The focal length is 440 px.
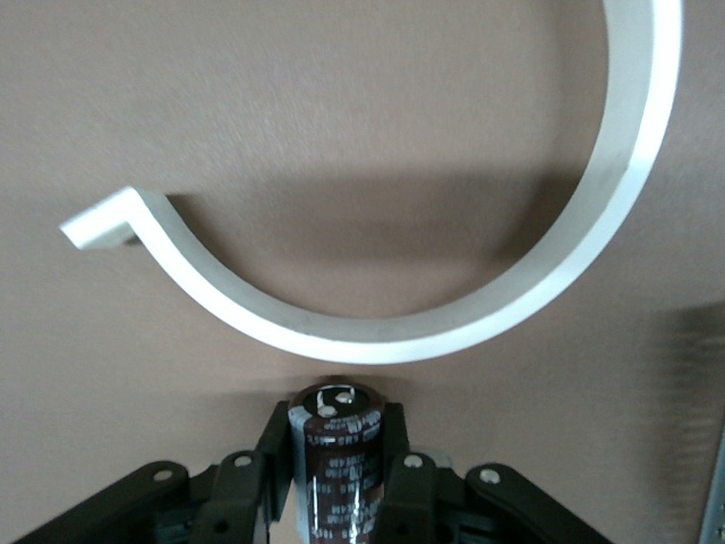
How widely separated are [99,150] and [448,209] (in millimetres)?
118

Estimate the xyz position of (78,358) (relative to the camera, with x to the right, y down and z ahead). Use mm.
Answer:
(-106, 30, 160)

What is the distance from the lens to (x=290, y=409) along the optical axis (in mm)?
139

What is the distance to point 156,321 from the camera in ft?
0.514

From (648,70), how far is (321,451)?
0.455 ft

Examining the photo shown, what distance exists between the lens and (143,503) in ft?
0.326

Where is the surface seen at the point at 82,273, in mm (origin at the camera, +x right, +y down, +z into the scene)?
(-100, -1, 154)

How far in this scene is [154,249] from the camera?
0.127 meters

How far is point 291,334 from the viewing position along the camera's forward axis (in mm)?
132

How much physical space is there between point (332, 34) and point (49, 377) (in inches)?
6.23

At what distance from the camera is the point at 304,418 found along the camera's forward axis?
133mm

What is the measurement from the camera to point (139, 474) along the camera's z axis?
110 mm

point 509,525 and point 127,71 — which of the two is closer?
point 509,525

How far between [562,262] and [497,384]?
0.182 ft

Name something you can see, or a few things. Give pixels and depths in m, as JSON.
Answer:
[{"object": "brown electrolytic capacitor", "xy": [337, 465], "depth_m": 0.129}]

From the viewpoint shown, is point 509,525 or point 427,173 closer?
point 509,525

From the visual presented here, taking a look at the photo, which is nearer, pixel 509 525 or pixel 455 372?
pixel 509 525

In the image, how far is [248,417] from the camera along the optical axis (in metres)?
0.164
